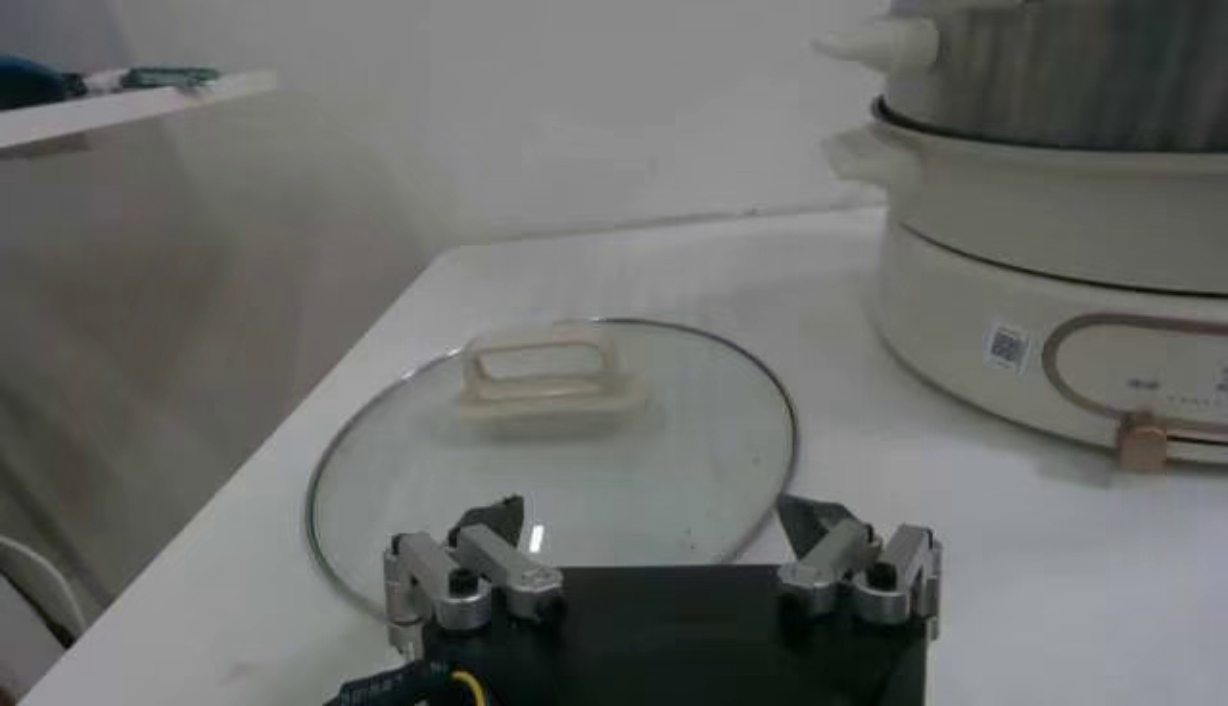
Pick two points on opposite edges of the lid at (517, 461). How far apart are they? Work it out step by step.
Real span ≈ 28.0 cm
Opposite edges: (309, 496), (792, 417)
Span in pixels = √((792 − 309)² + (496 − 417)²) = 489 px
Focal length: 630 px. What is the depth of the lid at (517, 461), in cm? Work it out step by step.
Depth = focal length × real span / span in pixels = 630 × 28.0 / 489 = 36.1 cm
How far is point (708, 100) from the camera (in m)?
0.635
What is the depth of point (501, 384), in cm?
36.6
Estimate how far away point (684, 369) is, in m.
0.425
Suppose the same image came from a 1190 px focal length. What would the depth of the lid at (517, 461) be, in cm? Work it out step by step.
Depth = focal length × real span / span in pixels = 1190 × 28.0 / 489 = 68.1 cm
